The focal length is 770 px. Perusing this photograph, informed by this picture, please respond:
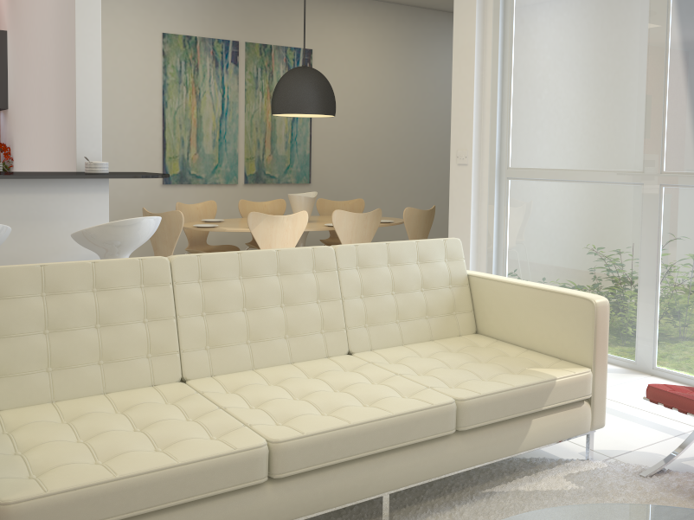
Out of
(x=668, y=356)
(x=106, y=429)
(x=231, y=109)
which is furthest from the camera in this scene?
(x=231, y=109)

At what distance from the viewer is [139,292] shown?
3.01 meters

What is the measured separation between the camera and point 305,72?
6.77 m

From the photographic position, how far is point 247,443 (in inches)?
95.7

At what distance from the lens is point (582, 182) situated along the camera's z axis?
5145mm

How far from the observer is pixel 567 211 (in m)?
5.28

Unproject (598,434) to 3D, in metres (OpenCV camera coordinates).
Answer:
(1.23, 0.85, 3.77)

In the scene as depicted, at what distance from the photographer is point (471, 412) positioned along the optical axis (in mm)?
2912

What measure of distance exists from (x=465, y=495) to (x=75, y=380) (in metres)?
1.55

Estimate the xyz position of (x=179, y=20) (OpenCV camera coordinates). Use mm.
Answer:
(-1682, -2405, 7585)

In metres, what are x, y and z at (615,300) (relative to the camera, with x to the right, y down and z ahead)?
(1.76, 0.27, 5.01)

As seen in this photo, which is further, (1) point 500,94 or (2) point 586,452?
(1) point 500,94

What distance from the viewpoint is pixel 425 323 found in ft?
12.3

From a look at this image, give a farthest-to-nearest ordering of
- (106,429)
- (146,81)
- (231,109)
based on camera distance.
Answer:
(231,109) → (146,81) → (106,429)

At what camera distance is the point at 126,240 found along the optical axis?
3.88 metres

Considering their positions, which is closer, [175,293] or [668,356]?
[175,293]

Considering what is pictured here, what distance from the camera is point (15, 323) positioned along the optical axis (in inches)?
108

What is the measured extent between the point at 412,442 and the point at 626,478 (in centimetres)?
110

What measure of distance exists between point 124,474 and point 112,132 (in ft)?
18.8

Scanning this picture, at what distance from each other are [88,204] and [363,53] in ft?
17.4

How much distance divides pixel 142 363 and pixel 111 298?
277 mm

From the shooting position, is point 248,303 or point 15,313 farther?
point 248,303

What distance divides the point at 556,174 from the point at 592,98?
1.92 feet
